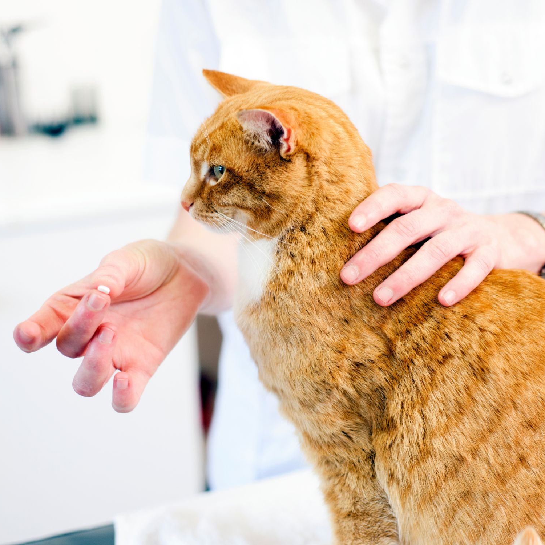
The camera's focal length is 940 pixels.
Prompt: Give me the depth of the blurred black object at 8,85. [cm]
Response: Looking through the camera, the blurred black object at 8,85 is about 141 cm away.

